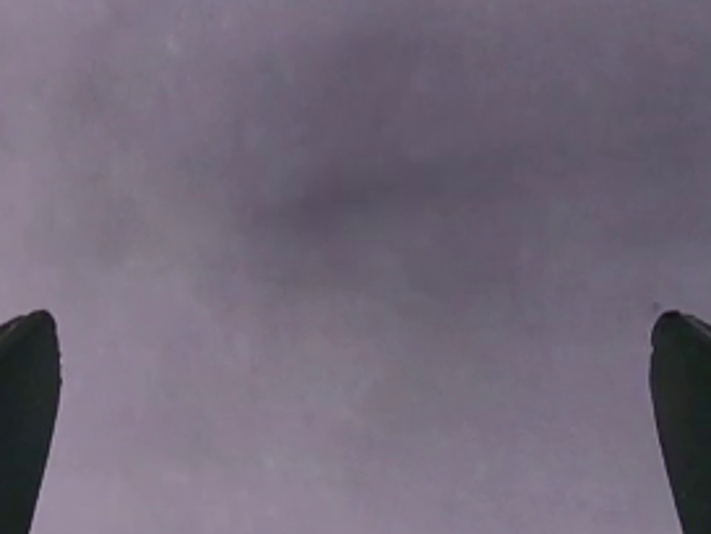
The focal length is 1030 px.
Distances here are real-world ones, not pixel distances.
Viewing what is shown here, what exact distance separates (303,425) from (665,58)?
0.099m

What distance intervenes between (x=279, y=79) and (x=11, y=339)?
65 mm

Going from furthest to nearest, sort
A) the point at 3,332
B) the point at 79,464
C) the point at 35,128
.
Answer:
the point at 79,464
the point at 35,128
the point at 3,332

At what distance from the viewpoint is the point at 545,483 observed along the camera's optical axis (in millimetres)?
201

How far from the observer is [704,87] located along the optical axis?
16.0 cm

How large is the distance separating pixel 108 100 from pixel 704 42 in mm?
101

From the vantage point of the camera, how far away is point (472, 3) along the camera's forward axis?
0.161m

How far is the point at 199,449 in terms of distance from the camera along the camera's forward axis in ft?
0.699

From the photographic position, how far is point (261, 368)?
0.201m

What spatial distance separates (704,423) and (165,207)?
4.06 inches

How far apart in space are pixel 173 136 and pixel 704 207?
0.092 m

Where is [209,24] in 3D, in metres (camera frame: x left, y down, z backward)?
(0.024, -0.041, -0.170)

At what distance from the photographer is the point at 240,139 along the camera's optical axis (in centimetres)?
17.9

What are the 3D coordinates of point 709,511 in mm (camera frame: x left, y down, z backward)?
(-43, 30, -126)

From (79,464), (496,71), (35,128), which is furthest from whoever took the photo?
(79,464)

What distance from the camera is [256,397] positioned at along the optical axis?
0.670 ft

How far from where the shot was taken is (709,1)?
0.505 ft

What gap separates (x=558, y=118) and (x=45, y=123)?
91 millimetres

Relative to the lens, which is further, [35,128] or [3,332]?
[35,128]

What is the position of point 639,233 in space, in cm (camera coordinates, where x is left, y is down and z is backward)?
(-4.8, -0.6, -17.4)

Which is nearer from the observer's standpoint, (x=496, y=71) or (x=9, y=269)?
(x=496, y=71)

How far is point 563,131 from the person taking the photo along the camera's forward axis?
0.168m
